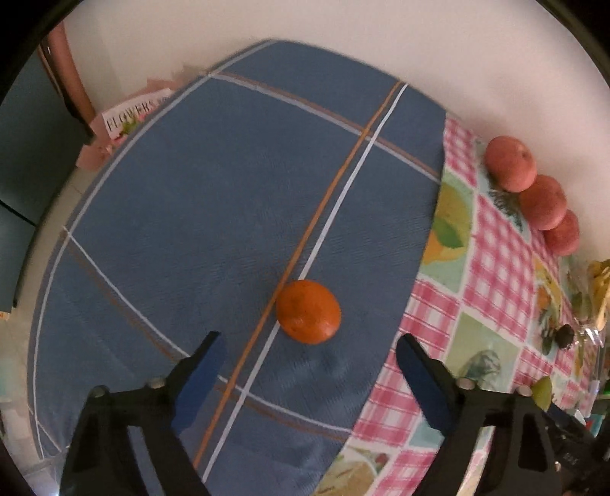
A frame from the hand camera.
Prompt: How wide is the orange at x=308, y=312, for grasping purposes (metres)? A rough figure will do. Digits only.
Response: 0.04

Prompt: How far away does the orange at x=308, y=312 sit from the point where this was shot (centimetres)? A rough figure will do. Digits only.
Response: 11

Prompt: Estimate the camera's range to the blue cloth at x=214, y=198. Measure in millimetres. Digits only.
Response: 149

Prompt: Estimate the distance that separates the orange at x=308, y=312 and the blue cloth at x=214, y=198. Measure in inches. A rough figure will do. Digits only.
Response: 4

